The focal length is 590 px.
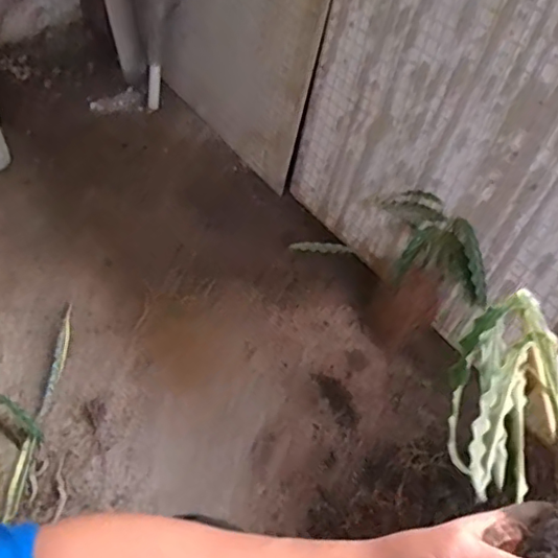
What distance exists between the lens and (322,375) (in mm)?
950

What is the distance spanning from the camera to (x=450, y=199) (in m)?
0.891

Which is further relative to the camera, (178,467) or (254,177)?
(254,177)

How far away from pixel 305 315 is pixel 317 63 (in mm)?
436

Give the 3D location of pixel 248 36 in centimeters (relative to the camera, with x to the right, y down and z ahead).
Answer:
(-6.2, -49.1, 118.7)

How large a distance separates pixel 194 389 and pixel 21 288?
42.3cm

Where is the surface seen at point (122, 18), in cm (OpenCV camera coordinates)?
(-35.0, -58.4, 131.7)

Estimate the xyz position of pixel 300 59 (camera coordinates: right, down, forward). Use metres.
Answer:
(0.038, -0.386, 1.033)

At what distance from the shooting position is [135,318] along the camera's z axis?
1.010 metres

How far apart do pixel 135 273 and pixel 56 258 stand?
0.588ft

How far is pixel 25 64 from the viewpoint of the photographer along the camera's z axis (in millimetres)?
1516

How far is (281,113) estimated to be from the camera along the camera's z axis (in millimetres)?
1148

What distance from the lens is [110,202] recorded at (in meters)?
1.275

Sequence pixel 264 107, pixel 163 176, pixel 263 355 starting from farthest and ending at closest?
pixel 163 176, pixel 264 107, pixel 263 355

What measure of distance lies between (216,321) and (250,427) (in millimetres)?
209

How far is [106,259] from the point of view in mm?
1160

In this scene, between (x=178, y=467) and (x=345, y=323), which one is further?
(x=345, y=323)

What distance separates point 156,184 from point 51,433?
2.029 feet

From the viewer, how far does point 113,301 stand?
1.060 metres

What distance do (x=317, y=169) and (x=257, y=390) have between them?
0.435 meters

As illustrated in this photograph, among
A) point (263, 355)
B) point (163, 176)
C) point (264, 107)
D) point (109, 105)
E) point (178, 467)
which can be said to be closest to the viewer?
point (178, 467)

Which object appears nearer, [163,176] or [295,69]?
[295,69]

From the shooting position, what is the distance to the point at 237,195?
4.070 ft
